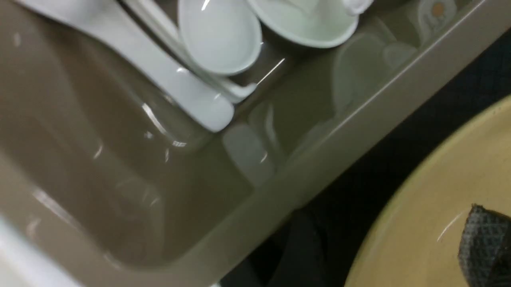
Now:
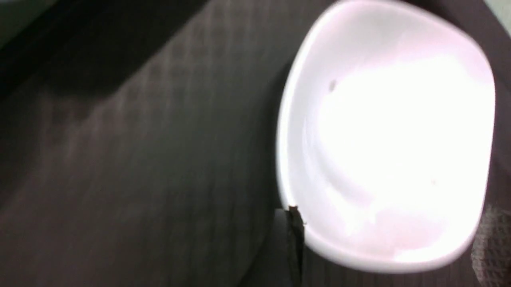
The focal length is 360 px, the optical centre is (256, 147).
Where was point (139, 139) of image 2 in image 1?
out of view
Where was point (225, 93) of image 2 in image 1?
out of view
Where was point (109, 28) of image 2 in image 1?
out of view
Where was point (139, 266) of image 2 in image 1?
out of view
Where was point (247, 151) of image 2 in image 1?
out of view
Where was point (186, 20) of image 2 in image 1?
out of view
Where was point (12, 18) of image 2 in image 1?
out of view
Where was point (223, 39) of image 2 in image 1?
out of view
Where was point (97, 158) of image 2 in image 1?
out of view
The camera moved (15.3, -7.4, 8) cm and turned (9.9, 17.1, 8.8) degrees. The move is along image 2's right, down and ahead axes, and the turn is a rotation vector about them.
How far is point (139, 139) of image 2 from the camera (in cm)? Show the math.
Same point in image 1: out of view, so can't triangulate
Estimated depth ≈ 17.4 cm
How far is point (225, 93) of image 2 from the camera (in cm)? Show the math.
Same point in image 1: out of view, so can't triangulate
Estimated depth ≈ 19.1 cm
